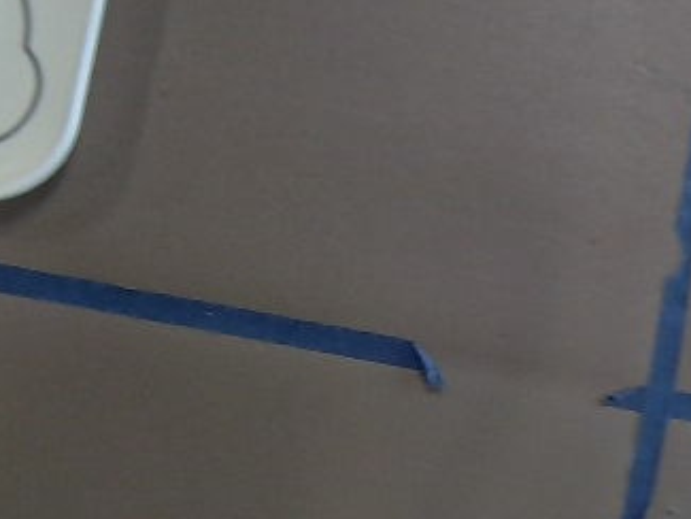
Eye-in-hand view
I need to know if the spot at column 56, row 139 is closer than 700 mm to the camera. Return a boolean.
true
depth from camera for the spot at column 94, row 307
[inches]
13.9 in
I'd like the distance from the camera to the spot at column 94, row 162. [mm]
361 mm
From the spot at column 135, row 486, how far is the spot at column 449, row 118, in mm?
170 mm
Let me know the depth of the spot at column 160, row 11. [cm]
36.8 cm
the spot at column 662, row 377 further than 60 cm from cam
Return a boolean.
false
